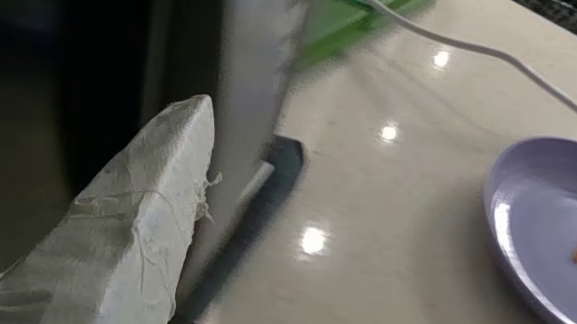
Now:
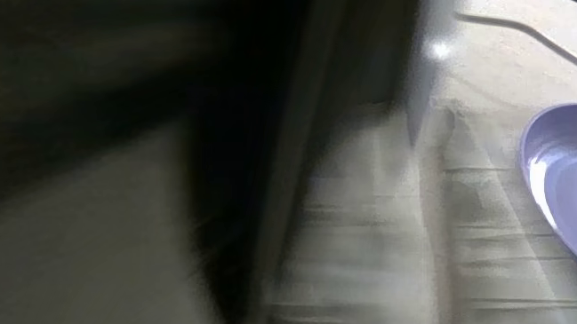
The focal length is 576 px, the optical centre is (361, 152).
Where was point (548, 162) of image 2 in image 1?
[516, 192]
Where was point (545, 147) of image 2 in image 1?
[515, 177]
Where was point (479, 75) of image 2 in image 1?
[462, 100]
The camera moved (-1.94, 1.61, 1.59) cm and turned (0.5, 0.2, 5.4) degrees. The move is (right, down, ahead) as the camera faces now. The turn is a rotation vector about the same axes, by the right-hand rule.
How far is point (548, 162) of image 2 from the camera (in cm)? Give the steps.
In image 1: (516, 192)
Lens distortion: small
Without the rotation = (516, 192) rotated by (-0.5, -0.2, -5.4) degrees = (517, 182)
Parallax in x = 517 − 548 = -31 px
Pixels from centre = 517 − 361 = 156 px
Depth = (focal length × move right − pixels from centre × move ahead) ÷ parallax = (576 × (-1.94) − 156 × 1.59) ÷ (-31) = (-1117.44 − 248.04) ÷ (-31) = -1365.48 ÷ (-31) = 44.0 cm
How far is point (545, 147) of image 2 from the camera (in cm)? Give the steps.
In image 1: (515, 177)
Lens distortion: small
Without the rotation = (515, 177) rotated by (-0.5, -0.2, -5.4) degrees = (515, 168)
Parallax in x = 515 − 545 = -30 px
Pixels from centre = 515 − 361 = 154 px
Depth = (focal length × move right − pixels from centre × move ahead) ÷ parallax = (576 × (-1.94) − 154 × 1.59) ÷ (-30) = (-1117.44 − 244.86) ÷ (-30) = -1362.3 ÷ (-30) = 45.4 cm
